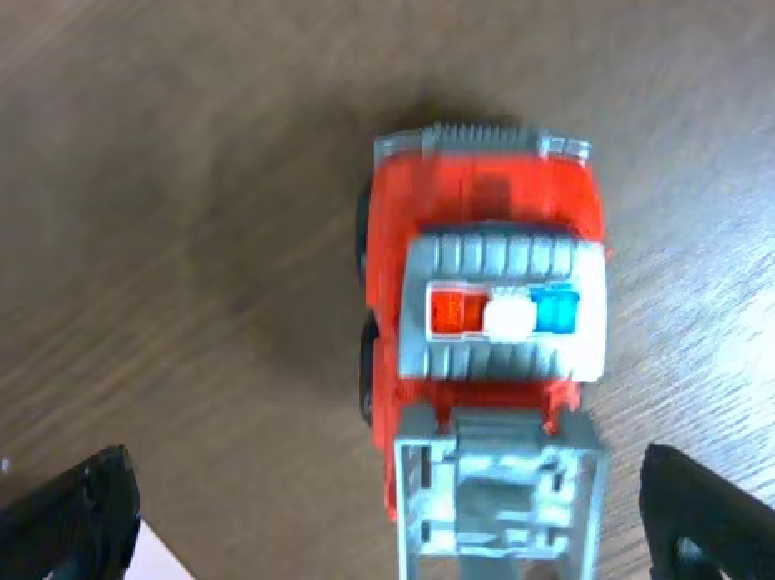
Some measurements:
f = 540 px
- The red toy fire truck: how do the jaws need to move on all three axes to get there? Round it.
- Right by 2 cm, up by 2 cm, forward by 2 cm
